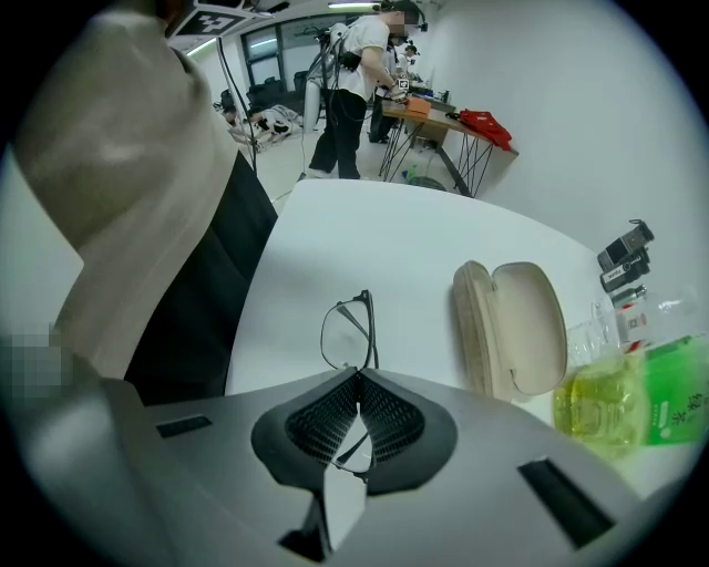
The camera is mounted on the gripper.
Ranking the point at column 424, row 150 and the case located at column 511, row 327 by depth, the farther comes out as the point at column 424, row 150.
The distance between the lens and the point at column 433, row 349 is 17.0 centimetres.
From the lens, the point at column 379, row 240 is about 23.1 centimetres away.
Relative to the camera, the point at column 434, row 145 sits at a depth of 194.0 centimetres.
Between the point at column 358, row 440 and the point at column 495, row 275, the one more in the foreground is the point at column 358, row 440.
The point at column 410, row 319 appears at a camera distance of 18.5 centimetres.
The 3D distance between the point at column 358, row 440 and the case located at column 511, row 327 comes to 22.1 centimetres.
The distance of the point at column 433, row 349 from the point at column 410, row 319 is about 4.3 centimetres.
